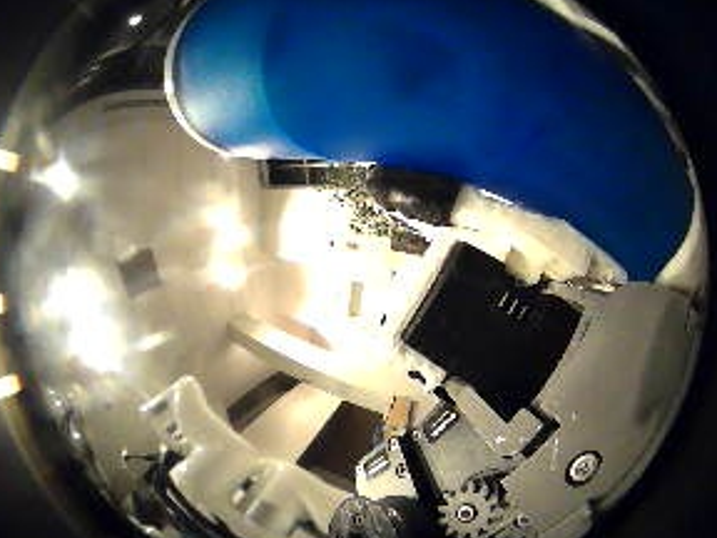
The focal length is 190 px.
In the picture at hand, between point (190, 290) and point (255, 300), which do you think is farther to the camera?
point (255, 300)

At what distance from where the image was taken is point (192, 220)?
99.63 inches

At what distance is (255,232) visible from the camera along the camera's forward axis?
3.844m

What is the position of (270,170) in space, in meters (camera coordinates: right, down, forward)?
(-1.916, -2.116, 3.589)

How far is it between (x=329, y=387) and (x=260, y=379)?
2.903 metres

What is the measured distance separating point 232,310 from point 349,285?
8.605ft

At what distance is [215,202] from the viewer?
112.20 inches

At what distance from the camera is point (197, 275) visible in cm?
280.9

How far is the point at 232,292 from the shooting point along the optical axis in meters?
3.576

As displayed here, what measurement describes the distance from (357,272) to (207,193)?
3114 millimetres

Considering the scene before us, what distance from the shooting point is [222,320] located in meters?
3.416

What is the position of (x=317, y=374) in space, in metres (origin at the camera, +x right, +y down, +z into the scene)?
(-0.714, 1.829, 2.992)

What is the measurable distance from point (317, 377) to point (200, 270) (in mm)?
2857

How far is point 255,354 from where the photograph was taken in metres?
3.563

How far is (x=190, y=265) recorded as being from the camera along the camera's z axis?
8.670 feet

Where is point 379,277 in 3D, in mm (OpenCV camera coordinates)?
(380, 158, 3404)

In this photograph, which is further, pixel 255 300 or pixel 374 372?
pixel 255 300

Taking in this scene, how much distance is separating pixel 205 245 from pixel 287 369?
9.126 feet

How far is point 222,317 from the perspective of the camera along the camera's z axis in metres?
3.405

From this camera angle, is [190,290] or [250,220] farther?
[250,220]

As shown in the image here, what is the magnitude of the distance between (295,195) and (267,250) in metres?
1.405
